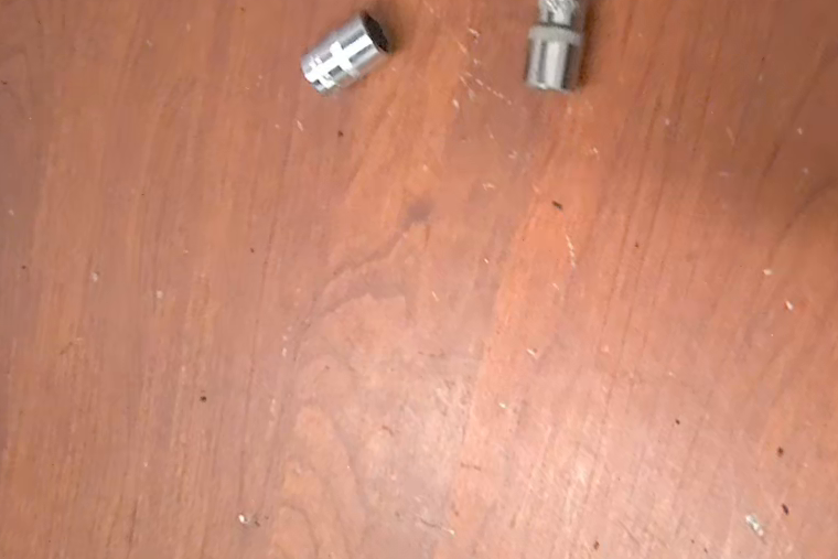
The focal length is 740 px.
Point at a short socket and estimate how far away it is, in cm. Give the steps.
Position in the image: (347, 53)
Edges: (310, 82), (381, 28)
Span in the image = sqrt((381 - 310)**2 + (82 - 28)**2) = 89 px
True span ~ 2.7 cm
Distance = focal length * true span / span in the image = 740 * 2.7 / 89 = 22.4 cm
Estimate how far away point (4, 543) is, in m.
0.309
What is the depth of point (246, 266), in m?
0.258
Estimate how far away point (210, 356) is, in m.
0.265
